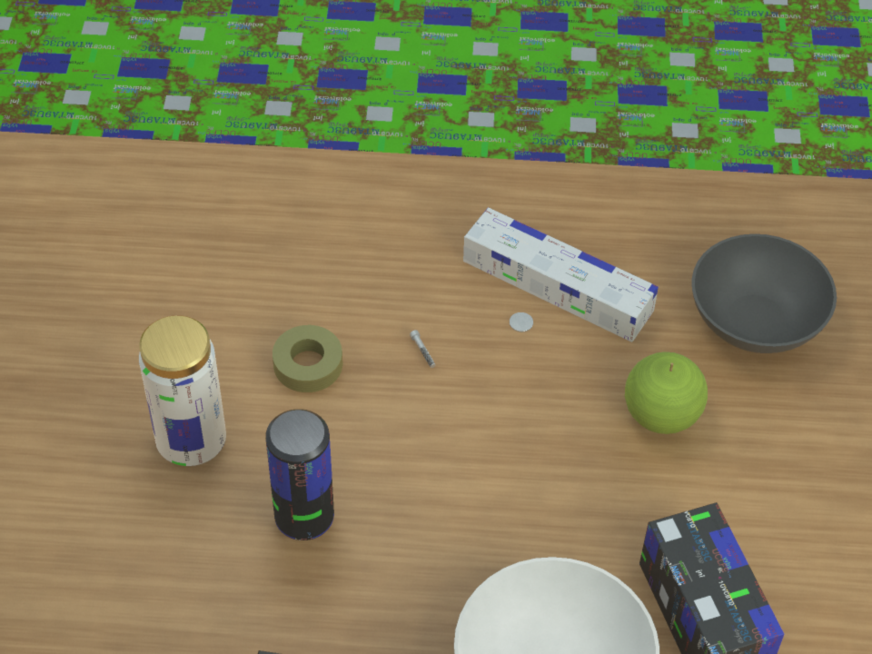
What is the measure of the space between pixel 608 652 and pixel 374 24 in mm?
1595

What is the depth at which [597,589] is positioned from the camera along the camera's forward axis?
1.460m

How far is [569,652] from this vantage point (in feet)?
4.763

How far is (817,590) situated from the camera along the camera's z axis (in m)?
1.496

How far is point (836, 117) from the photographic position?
271.1cm

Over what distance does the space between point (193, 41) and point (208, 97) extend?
133mm

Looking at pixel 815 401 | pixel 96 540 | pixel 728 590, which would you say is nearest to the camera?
pixel 728 590

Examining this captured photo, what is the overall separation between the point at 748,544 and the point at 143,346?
1.824 ft

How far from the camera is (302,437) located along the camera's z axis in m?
1.425

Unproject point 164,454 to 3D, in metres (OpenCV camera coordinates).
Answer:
(-0.245, 0.115, 1.556)

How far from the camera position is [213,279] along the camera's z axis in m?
1.699

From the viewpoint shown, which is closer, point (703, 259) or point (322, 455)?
point (322, 455)

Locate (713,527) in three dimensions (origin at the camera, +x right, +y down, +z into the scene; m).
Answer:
(0.234, 0.169, 1.450)

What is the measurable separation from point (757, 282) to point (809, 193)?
143 mm

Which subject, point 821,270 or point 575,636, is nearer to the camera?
point 575,636

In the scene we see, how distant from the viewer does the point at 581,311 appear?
166.7 centimetres

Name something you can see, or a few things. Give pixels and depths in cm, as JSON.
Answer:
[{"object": "box", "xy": [559, 274], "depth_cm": 165.9}]

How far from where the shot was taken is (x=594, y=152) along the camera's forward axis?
2.657m
